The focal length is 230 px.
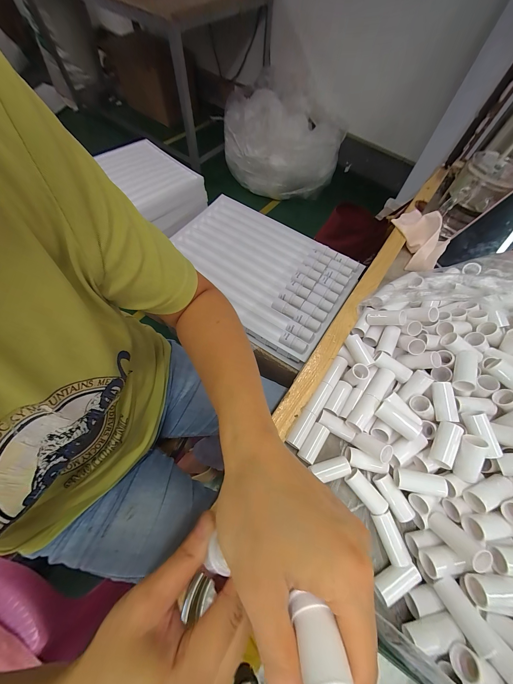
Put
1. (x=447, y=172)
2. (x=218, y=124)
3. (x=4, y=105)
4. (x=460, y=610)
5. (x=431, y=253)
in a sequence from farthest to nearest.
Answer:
(x=218, y=124) > (x=447, y=172) > (x=431, y=253) > (x=460, y=610) > (x=4, y=105)

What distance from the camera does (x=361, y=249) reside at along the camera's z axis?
0.78m

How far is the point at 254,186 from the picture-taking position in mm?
1461

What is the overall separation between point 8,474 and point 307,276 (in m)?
0.54

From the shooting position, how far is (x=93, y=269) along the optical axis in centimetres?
19.5

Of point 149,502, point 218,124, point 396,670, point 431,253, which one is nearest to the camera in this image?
point 396,670

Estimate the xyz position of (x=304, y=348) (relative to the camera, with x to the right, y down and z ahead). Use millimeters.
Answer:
(98, 13, 479)

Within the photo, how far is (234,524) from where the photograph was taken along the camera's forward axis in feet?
0.41

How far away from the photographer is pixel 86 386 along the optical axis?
8.84 inches

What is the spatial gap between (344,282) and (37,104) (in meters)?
0.53

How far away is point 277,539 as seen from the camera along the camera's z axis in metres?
0.11

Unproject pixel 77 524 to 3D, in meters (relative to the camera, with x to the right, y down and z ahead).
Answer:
(-0.244, 0.249, 0.319)

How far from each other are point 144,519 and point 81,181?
41.1cm

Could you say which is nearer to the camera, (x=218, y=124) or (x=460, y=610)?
(x=460, y=610)

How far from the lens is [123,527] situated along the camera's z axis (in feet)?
1.08

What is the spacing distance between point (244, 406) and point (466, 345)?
299mm

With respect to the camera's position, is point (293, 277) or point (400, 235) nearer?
point (400, 235)

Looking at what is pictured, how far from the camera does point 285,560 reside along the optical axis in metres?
0.11

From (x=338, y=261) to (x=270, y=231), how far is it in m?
0.20

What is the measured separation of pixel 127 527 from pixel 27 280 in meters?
0.35

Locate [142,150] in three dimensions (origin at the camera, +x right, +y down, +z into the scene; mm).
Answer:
(-397, -664, 812)

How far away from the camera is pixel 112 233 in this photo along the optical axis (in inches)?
7.77
